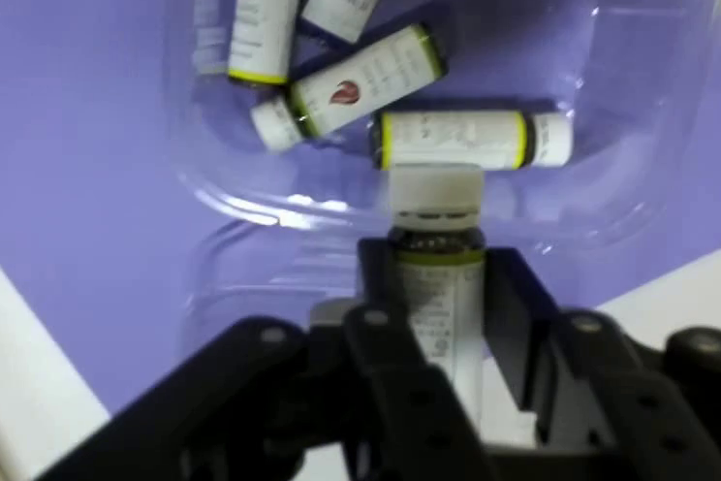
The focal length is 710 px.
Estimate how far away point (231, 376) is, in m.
0.108
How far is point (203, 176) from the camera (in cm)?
31.2
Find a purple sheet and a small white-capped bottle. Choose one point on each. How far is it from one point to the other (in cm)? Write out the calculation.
Purple sheet: pixel (23, 106), depth ≈ 30.2 cm
Small white-capped bottle: pixel (497, 140), depth ≈ 28.2 cm
Offset across the image ≈ 19.6 cm
Depth offset = 30.2 - 28.2 = 2.0 cm
Total distance = √(offset across the image² + depth offset²) = √(19.6² + 2.0²) = 19.7 cm
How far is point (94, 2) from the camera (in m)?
0.289
